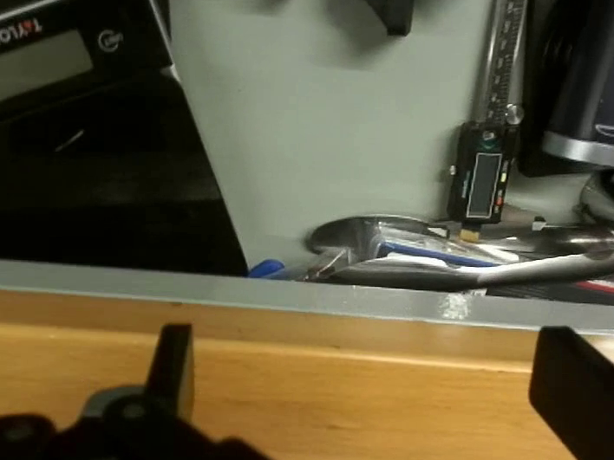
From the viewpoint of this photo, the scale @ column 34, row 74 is 0.334 metres away.
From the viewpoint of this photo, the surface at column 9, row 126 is 0.338 metres away.
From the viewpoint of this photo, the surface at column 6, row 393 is 0.280 metres away.
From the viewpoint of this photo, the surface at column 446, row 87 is 0.396 metres away.
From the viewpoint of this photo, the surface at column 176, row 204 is 0.373 metres away.
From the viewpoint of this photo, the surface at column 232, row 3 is 0.371 metres away.
